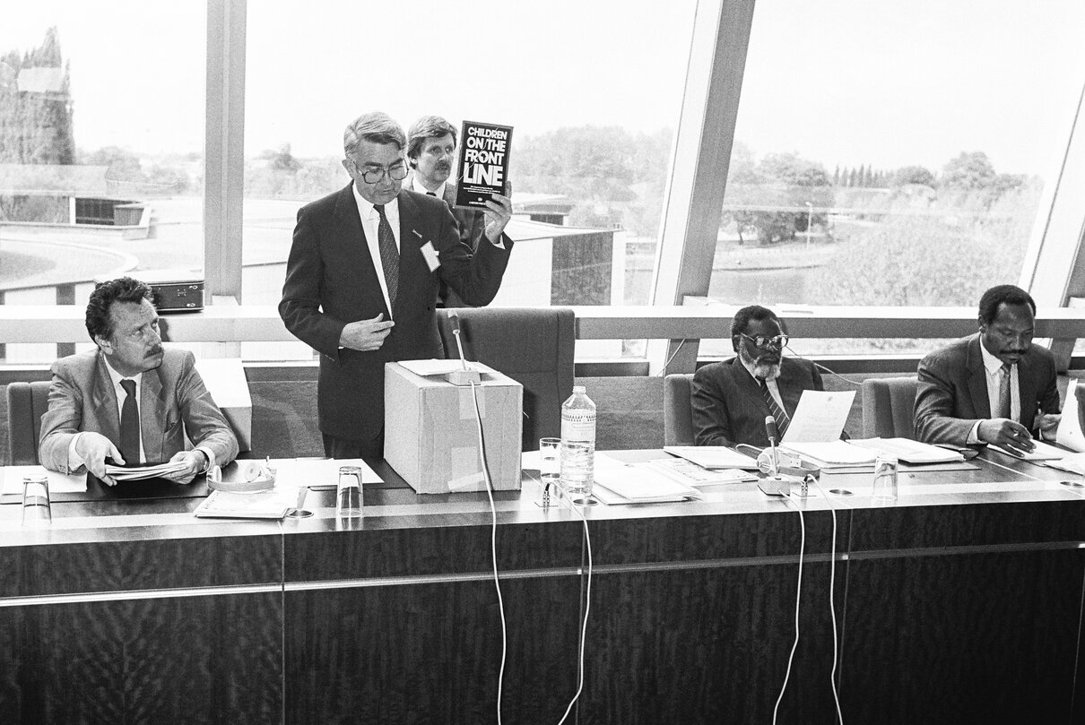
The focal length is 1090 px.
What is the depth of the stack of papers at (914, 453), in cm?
323.0
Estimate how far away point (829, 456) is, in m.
3.09
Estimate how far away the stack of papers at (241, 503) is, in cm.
243.9
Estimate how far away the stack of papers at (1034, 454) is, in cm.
327.3
